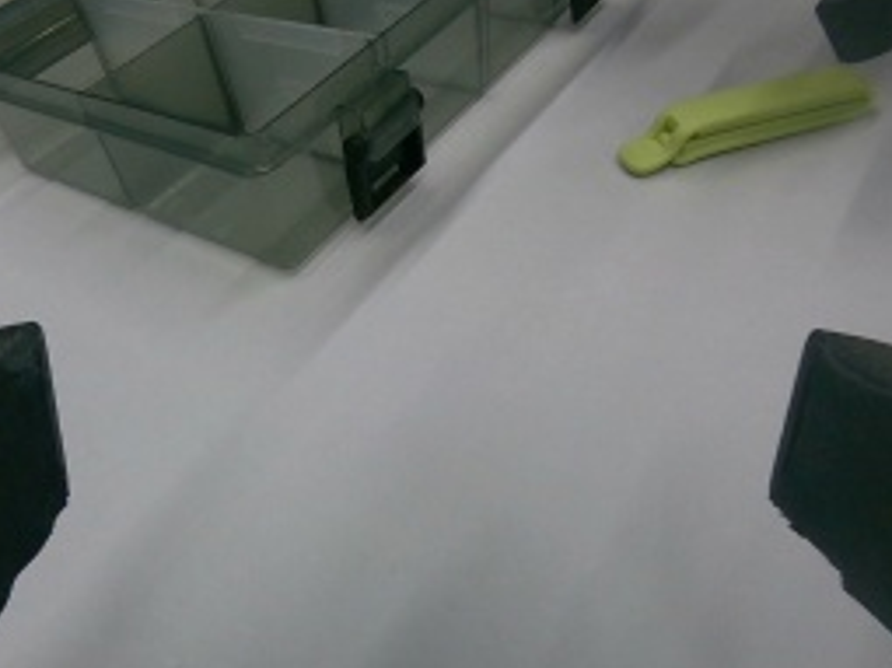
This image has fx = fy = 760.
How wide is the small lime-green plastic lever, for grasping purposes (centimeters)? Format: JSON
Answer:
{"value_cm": 1.5}
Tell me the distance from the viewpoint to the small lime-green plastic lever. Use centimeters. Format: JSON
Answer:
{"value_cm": 19.4}
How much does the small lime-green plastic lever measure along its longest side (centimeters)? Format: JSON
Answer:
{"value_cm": 6.2}
